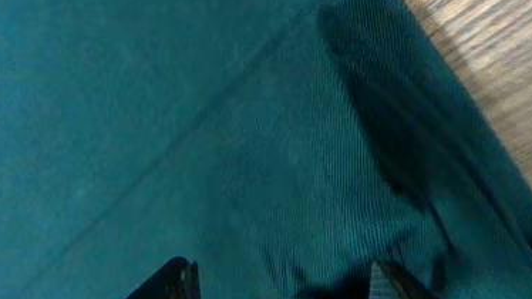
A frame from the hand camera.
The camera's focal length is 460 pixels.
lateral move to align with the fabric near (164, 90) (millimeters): left: 45
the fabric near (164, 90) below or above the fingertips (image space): above
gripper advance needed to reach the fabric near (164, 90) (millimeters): 86
